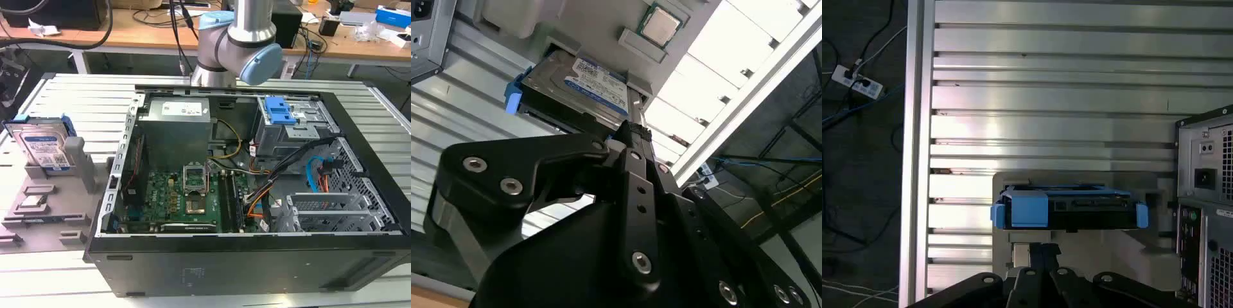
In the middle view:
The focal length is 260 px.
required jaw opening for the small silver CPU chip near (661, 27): 38 mm
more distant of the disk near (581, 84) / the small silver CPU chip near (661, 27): the small silver CPU chip
